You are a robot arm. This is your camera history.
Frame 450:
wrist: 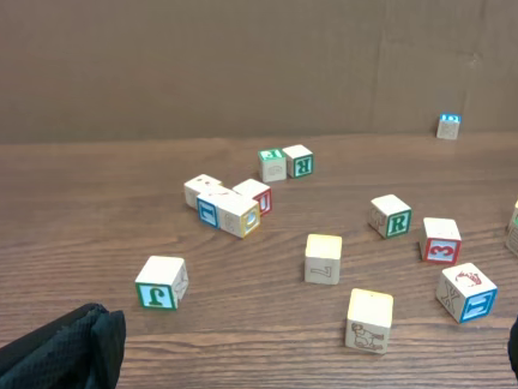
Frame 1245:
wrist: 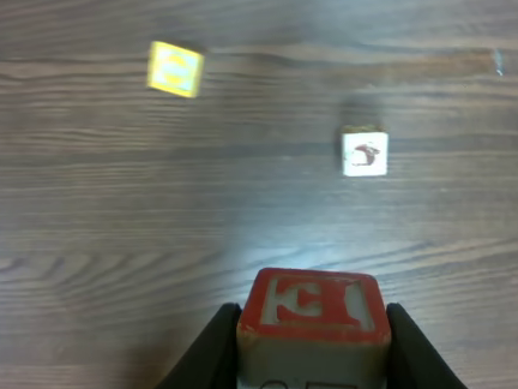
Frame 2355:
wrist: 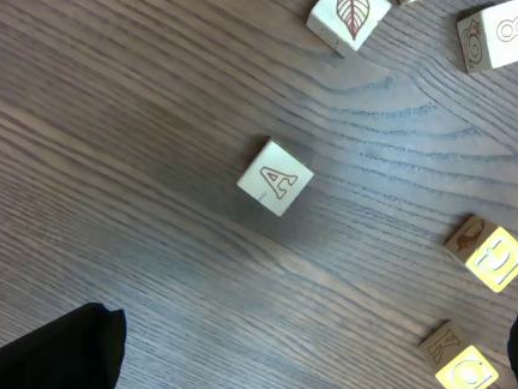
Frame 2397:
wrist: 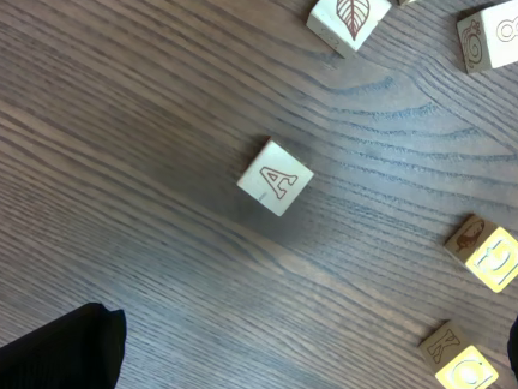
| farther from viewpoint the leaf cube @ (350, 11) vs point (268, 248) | point (268, 248) |
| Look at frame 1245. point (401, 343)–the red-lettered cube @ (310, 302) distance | 22 millimetres |
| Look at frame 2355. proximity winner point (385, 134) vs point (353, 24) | point (353, 24) |
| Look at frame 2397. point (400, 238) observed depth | 240 millimetres |
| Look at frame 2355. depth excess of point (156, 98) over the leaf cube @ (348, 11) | 44 millimetres |
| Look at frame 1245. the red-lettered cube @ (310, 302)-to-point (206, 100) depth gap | 210 millimetres |
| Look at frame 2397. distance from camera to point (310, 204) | 239 millimetres |
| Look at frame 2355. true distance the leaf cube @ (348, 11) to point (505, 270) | 168 millimetres |
